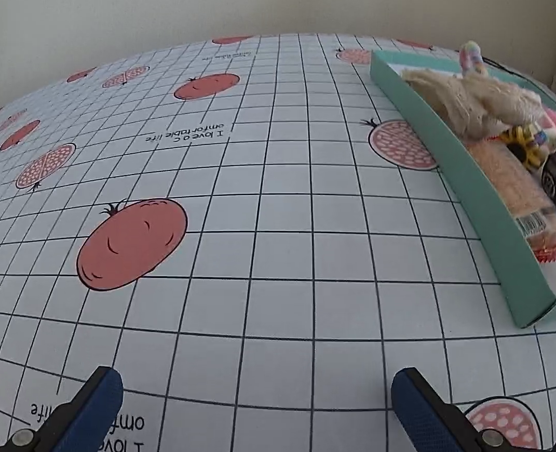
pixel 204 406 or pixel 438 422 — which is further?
pixel 204 406

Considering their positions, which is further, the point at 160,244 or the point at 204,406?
the point at 160,244

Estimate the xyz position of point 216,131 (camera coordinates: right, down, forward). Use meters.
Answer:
(-0.047, -0.075, 0.240)

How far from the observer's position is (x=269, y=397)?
0.108 metres

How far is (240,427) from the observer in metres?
0.100

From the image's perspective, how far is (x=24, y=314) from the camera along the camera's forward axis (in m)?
0.137

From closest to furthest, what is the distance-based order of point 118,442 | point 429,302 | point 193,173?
point 118,442 → point 429,302 → point 193,173

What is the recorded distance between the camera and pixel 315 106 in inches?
10.23

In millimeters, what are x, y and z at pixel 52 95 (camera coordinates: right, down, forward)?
(-388, -254, 429)

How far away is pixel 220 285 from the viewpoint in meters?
0.144

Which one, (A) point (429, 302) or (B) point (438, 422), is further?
(A) point (429, 302)

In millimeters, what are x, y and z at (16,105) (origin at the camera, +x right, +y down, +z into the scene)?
(-526, -282, 464)

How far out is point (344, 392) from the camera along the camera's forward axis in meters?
0.108

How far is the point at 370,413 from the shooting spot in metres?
0.101

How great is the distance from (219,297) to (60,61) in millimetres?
698

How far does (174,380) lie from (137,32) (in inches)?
24.36

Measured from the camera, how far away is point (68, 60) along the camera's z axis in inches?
20.01

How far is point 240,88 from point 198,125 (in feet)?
0.258

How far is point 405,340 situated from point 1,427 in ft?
0.669

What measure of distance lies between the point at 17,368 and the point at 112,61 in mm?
558

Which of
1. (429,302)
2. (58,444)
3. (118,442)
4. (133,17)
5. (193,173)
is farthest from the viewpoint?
(133,17)

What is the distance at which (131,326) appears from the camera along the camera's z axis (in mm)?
131
